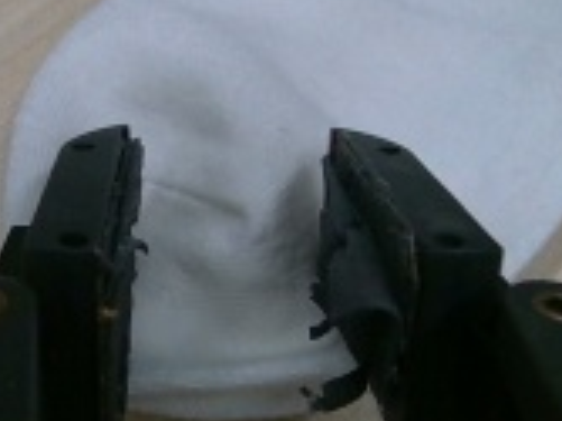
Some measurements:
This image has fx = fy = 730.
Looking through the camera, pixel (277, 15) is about 127 mm away.
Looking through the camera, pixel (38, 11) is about 133 mm away.
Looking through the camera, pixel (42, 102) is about 108 mm away.
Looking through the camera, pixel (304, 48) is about 124 mm away.
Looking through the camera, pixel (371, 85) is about 123 mm away.
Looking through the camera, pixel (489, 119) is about 123 mm away.
